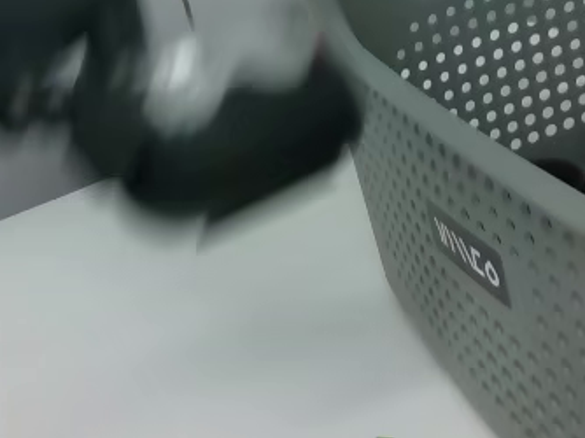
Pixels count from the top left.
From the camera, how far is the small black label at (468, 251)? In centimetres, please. 36.6 centimetres
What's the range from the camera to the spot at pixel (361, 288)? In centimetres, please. 54.6 centimetres
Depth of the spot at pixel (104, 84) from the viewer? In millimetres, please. 350 millimetres
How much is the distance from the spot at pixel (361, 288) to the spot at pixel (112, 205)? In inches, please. 8.8 inches
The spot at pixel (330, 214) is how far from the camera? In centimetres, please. 61.6 centimetres
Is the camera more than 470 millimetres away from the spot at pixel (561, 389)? nope
